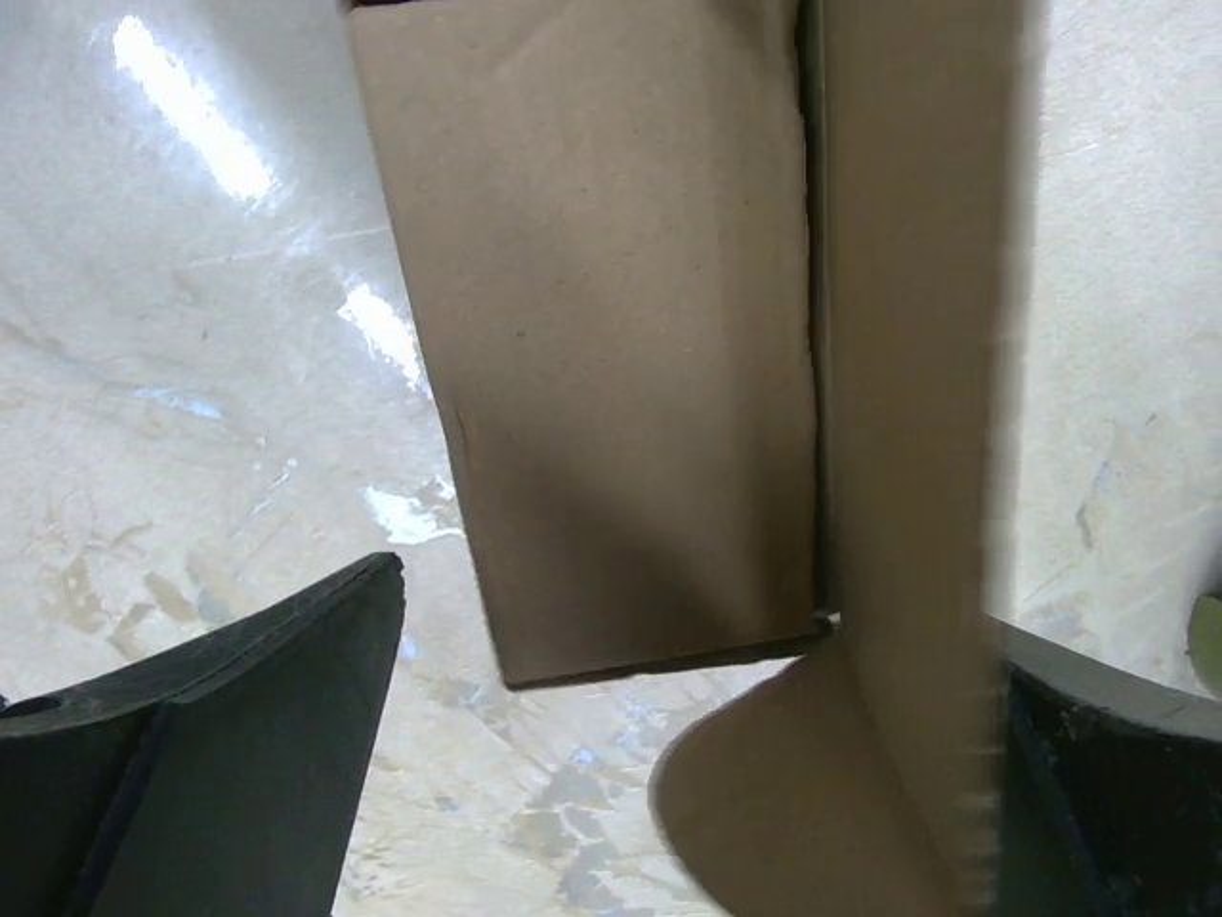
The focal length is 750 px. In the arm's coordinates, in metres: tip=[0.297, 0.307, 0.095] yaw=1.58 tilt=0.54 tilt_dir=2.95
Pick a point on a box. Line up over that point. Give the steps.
Box: pixel (711, 234)
Going straight down, the gripper lands at: (619, 560)
Error right in the image ≈ 0.011 m
Error up in the image ≈ 0.063 m
Image right, in the arm's axes = (cos(yaw), sin(yaw)) = (cos(1.58), sin(1.58)) = (-0.009, 1.000)
Image up, in the arm's axes = (-sin(yaw), cos(yaw)) = (-1.000, -0.009)
Move = error right × image right + error up × image up = 0.011 × (-0.009, 1.000) + 0.063 × (-1.000, -0.009) = (-0.063, 0.010) m
Goal = tip + move = (0.297, 0.307) + (-0.063, 0.010) = (0.234, 0.317) m
Distance to move = √((-0.063)² + 0.010²) = 0.064 m
Lined up before the move (within 0.02 m)? 0.064 ≥ 0.02, so no
